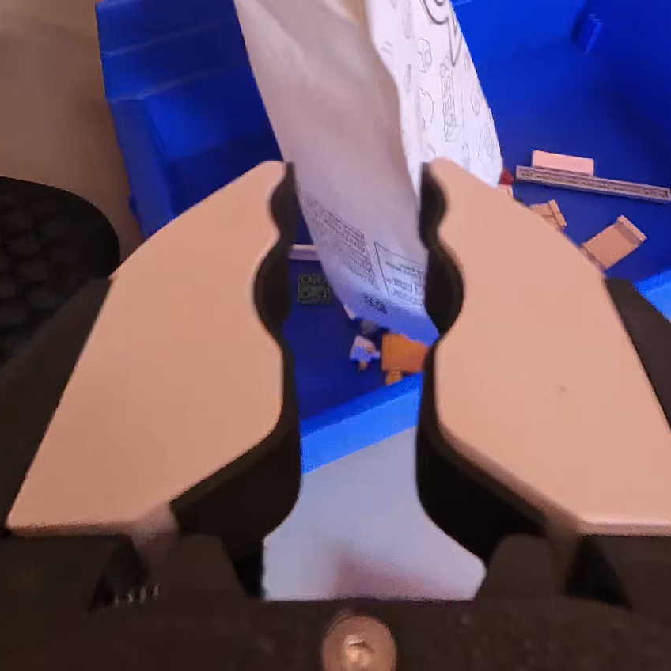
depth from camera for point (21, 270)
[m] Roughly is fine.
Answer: 0.31 meters.
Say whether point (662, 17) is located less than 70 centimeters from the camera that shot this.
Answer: Yep.
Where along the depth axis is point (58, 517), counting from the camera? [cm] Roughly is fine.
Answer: 7 centimeters.
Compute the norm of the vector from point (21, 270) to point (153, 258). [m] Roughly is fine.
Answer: 0.24 meters.
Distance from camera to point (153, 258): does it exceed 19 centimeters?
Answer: Nope.
